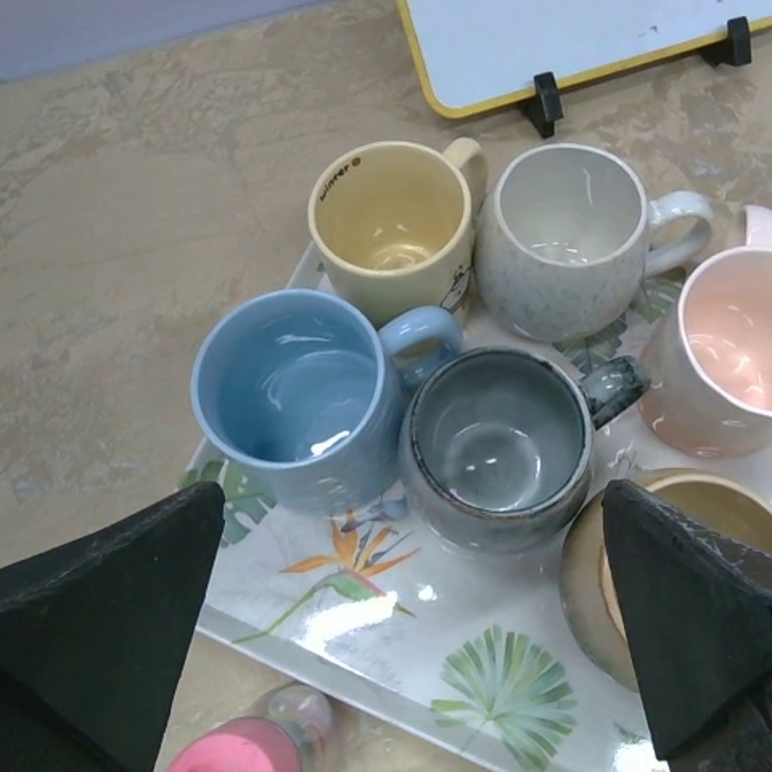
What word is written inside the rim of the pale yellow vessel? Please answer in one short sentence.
The word written inside the rim is "winter".
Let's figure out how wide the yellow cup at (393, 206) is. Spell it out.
Eight centimetres
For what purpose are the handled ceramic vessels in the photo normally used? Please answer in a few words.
Drinking hot beverages
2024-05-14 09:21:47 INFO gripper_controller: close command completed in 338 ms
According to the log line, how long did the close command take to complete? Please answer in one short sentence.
The close command took 338 ms to complete.
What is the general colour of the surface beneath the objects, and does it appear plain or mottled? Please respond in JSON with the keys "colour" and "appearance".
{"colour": "beige", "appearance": "mottled"}
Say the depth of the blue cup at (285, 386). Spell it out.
Thirty-six centimetres
